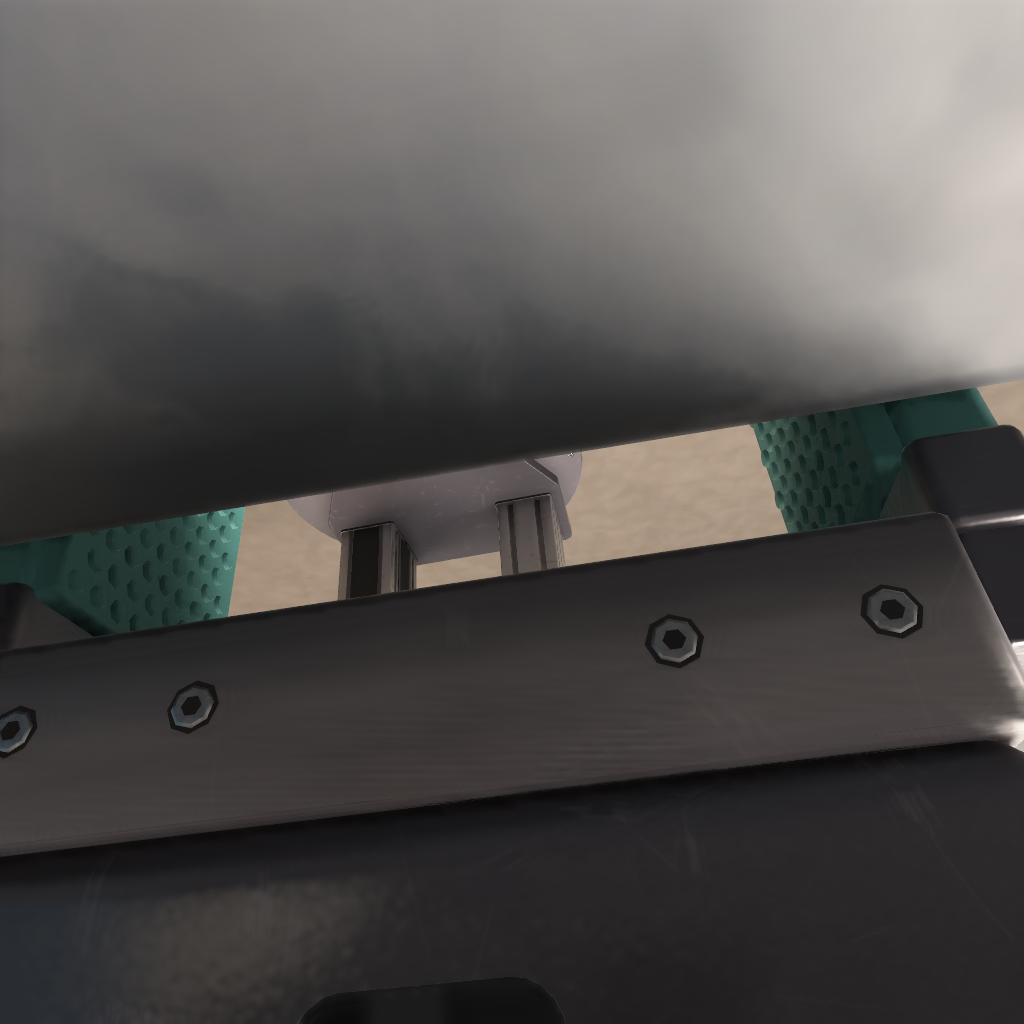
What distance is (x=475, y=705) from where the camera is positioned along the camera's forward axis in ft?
0.208

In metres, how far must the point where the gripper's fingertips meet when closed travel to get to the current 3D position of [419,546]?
1.079

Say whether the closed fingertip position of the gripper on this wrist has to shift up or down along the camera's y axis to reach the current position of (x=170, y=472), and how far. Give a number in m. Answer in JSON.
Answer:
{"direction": "down", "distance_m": 0.026}

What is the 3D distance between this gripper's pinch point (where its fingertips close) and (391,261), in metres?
0.072

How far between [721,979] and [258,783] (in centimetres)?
3.8

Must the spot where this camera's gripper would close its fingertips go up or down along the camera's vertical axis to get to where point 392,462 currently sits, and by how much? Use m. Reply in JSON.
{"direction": "down", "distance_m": 0.025}

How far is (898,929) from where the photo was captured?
0.049 meters

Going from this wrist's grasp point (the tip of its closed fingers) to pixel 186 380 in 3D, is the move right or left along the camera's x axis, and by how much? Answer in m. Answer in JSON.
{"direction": "left", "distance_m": 0.020}

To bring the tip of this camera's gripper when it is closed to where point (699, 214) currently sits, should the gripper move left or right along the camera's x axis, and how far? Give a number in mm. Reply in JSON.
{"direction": "right", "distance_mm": 22}

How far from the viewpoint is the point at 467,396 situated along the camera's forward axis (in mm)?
69

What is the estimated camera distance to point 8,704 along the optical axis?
71 millimetres

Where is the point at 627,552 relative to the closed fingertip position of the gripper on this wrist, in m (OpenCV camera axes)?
(0.278, 0.125, 1.628)

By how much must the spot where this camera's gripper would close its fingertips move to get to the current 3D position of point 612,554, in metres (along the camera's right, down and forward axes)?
(0.243, 0.129, 1.631)

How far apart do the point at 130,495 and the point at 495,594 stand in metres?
0.040

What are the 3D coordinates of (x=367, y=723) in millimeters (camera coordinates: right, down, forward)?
(-12, 18, 64)

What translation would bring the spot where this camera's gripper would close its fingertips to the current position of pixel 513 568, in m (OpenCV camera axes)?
(0.010, 0.109, 0.922)

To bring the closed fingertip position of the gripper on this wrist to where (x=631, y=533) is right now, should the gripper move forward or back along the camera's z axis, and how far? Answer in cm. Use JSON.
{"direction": "forward", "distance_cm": 156.1}

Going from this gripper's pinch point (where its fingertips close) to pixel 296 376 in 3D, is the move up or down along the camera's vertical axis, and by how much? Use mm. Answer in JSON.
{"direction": "down", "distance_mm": 18}

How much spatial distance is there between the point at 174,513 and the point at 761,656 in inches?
2.45

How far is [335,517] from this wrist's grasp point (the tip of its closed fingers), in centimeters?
101.8
